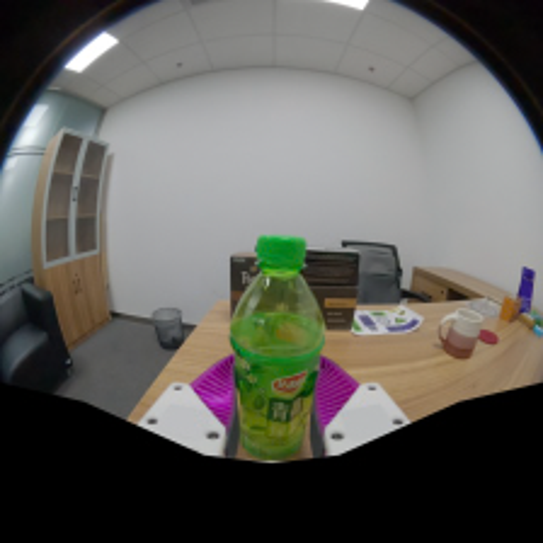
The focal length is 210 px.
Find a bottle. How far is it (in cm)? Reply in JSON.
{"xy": [277, 352], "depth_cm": 9.1}
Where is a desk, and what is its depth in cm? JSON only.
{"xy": [437, 369], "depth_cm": 24.2}
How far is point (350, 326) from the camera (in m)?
0.42
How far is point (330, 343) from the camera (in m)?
0.37
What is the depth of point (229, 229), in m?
1.66
